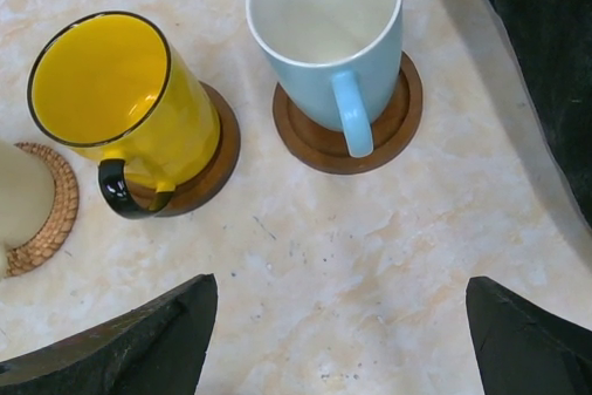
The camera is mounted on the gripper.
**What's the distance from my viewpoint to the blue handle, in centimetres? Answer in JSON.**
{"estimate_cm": 23}

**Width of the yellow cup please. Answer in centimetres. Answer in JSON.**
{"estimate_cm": 8}

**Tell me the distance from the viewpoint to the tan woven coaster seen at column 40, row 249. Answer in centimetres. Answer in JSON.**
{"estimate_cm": 34}

